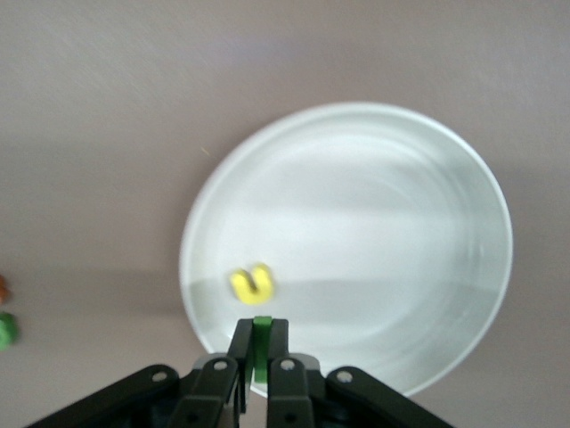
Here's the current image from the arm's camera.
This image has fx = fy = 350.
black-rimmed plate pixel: Can't see any black-rimmed plate
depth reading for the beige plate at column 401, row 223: 8.6 inches
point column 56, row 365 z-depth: 9.5 inches
